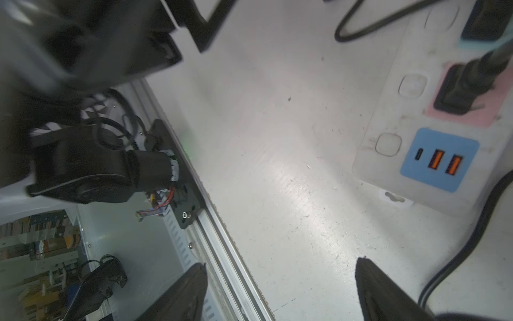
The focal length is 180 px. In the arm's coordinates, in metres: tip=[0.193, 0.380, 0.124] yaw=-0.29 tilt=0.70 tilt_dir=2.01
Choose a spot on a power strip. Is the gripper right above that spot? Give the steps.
Power strip: at (447, 186)
Spot straight below the gripper: (321, 221)
Gap right in the image ~ 0.090 m
Gap up in the image ~ 0.040 m
Image right, in the arm's axes = (cos(yaw), sin(yaw)) = (cos(-0.29), sin(-0.29)) = (0.958, -0.286)
Image up, in the arm's axes = (-sin(yaw), cos(yaw)) = (0.286, 0.958)
Move = gap right * image right + gap up * image up = 0.090 * (0.958, -0.286) + 0.040 * (0.286, 0.958) = (0.098, 0.013) m
New position = tip + move = (0.193, 0.380) + (0.098, 0.013) = (0.291, 0.393) m
Distance to move = sqrt(0.098**2 + 0.013**2) = 0.099 m
Lined up (within 0.02 m)? 0.099 >= 0.02, so no
